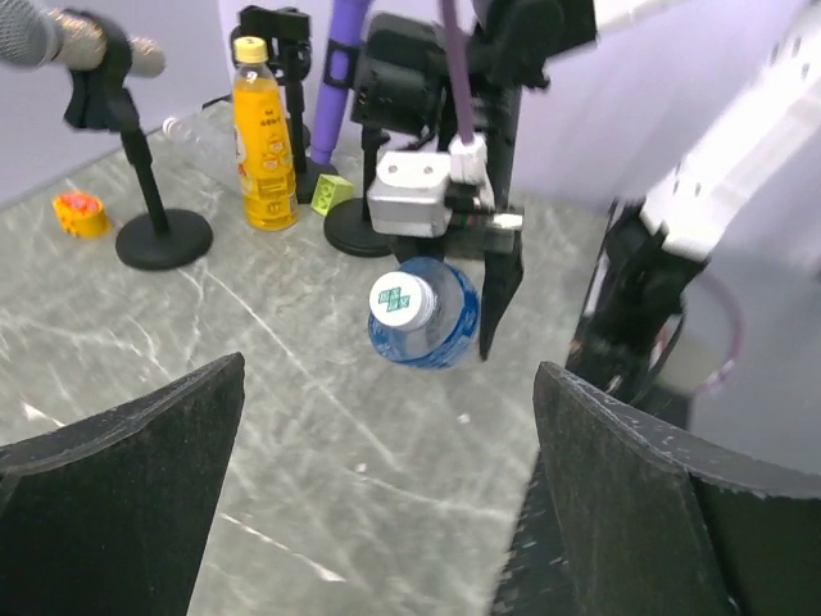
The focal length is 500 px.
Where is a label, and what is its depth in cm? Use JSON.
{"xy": [263, 141], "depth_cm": 56.1}
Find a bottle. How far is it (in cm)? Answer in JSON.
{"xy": [423, 321], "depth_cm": 27.3}
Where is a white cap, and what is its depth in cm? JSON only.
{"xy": [403, 298], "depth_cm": 26.5}
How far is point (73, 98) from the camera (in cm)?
43.4
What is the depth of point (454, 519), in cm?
40.2
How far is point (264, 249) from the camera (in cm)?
61.8
